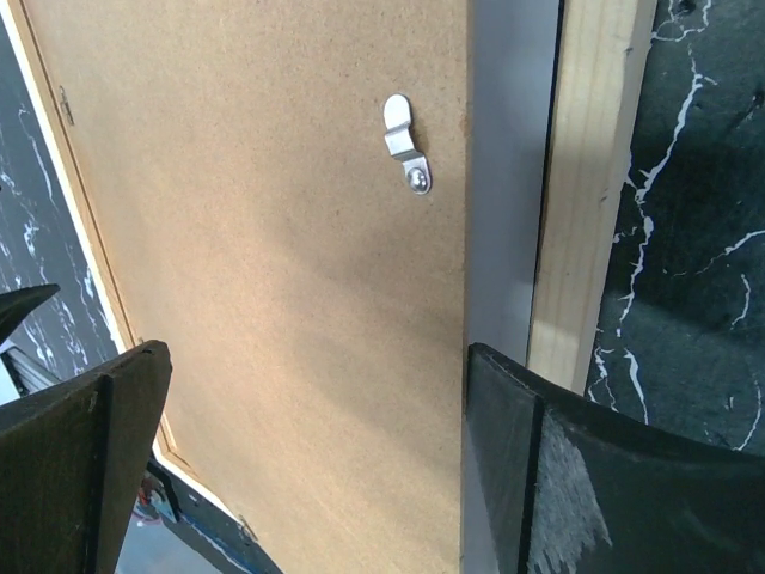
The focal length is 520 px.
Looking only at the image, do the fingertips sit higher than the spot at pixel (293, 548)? Yes.
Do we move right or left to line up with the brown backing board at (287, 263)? Left.
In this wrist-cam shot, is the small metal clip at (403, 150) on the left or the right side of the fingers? Right.
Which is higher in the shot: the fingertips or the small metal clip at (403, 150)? The small metal clip at (403, 150).
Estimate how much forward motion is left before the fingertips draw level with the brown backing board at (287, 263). Roughly 4.9cm.
